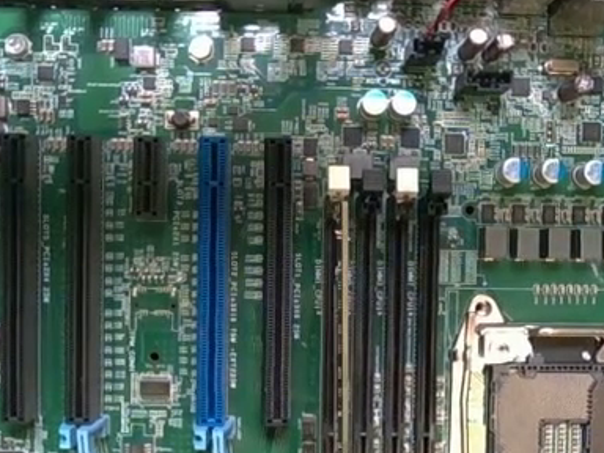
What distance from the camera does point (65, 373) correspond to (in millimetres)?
196

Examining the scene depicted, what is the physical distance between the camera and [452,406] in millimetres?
202

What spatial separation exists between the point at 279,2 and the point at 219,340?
110mm

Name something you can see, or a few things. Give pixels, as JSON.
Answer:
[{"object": "ram", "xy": [345, 345]}]

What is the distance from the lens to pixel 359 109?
0.671 ft

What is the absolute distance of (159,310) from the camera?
0.202 meters

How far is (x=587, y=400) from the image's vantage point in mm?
204

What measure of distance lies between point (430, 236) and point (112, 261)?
105 mm

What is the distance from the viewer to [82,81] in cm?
20.5

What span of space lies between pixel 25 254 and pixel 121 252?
3.0 centimetres

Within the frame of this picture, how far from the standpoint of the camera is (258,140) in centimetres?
20.6

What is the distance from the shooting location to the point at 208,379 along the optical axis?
0.194 meters

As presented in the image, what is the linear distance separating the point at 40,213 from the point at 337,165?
0.321ft

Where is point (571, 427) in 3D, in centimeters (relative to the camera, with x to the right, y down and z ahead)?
(9.1, 6.7, 20.3)

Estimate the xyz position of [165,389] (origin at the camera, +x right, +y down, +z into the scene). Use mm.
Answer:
(-45, 54, 200)
